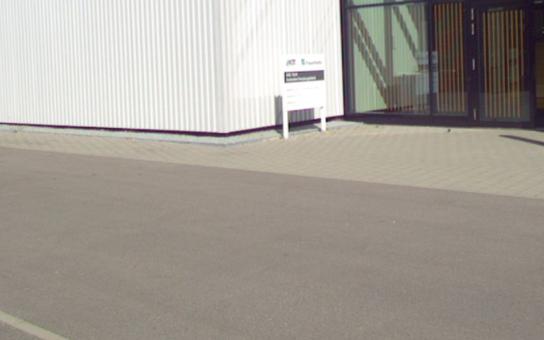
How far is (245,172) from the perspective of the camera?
9.48 m

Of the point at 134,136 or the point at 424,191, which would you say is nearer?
the point at 424,191

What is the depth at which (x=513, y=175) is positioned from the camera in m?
8.35

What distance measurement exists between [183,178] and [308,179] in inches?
68.3

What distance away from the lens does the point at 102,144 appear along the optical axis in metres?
13.6

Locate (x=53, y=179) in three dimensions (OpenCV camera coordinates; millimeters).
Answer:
(-3073, 114, 9868)

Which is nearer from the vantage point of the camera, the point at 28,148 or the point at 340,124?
the point at 28,148

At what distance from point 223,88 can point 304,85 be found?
1574 mm

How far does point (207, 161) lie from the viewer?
1064cm

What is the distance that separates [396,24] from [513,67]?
15.7 ft

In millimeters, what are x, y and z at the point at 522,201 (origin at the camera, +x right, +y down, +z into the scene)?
(2503, 291, 7052)

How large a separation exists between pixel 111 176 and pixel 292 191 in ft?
9.74

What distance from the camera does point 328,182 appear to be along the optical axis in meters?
8.50

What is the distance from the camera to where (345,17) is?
15.0 m

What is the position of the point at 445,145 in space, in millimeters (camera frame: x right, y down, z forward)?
(2845, -403, 11429)

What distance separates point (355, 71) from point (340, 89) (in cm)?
80

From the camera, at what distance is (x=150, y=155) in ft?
38.1

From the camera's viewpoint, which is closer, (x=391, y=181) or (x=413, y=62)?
(x=391, y=181)

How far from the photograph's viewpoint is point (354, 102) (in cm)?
1563

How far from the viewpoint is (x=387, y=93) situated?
16870 millimetres

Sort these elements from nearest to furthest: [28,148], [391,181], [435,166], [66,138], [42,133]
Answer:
[391,181], [435,166], [28,148], [66,138], [42,133]

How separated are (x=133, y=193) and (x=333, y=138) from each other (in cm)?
546

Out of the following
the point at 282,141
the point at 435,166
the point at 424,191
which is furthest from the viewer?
the point at 282,141
